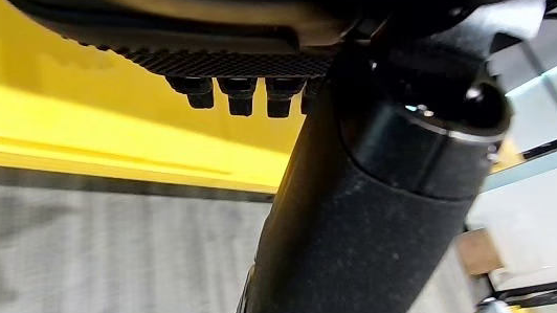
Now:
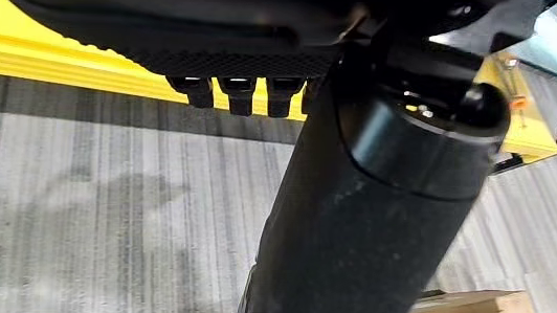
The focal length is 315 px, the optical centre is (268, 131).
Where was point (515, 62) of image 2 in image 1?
hidden
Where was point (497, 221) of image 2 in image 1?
hidden
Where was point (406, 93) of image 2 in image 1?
on the gripper
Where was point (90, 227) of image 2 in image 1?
out of view
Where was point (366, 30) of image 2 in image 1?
on the gripper
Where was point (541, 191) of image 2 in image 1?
hidden
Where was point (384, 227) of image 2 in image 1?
on the gripper
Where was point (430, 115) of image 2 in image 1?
on the gripper
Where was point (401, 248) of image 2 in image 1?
on the gripper
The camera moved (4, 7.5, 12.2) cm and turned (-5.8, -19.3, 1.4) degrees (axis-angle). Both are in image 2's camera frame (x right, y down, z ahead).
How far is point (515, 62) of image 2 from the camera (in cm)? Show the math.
Match in image 1: hidden, so can't triangulate
Depth: about 83.6 cm
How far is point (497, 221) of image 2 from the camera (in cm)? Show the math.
Match in image 1: hidden, so can't triangulate
Depth: about 90.0 cm
